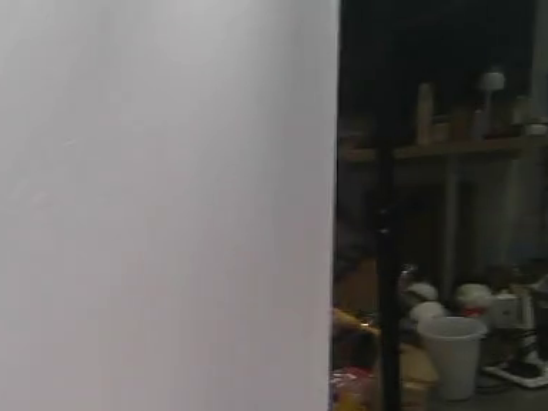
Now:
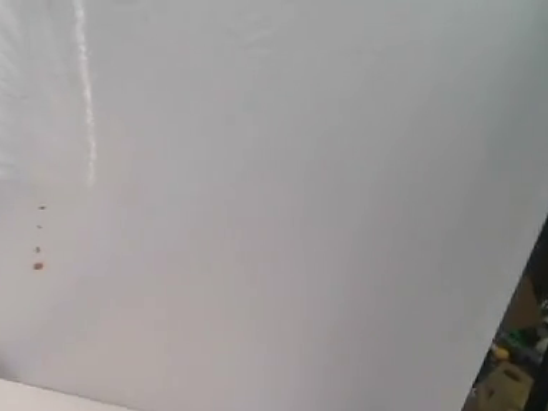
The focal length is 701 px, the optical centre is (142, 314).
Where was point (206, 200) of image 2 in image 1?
[35, 355]
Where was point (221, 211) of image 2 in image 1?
[54, 359]
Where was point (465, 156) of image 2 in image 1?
[244, 244]
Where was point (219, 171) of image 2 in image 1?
[37, 326]
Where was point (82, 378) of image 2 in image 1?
out of view
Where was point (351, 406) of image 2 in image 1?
out of view
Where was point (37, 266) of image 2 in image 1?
out of view
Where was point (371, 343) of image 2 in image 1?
out of view
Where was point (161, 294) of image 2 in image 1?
out of view
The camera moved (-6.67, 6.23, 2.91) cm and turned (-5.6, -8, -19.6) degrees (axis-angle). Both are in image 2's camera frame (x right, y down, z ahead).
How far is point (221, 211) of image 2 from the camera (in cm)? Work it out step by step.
Same point in image 1: (54, 359)
Lens distortion: small
Corrected for the turn = (54, 359) rotated by (5.6, 8, 19.6) degrees = (152, 276)
Parallax in x = 152 - 221 = -69 px
Pixels from centre = 152 - 142 = 10 px
Depth = (focal length · move right - pixels from centre · move ahead) / parallax = (701 · (-6.67) - 10 · 2.91) / (-69) = (-4675.67 - 29.1) / (-69) = -4704.77 / (-69) = 68.2 cm
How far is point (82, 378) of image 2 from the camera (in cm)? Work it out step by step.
Same point in image 1: out of view, so can't triangulate
Estimated depth ≈ 77.8 cm
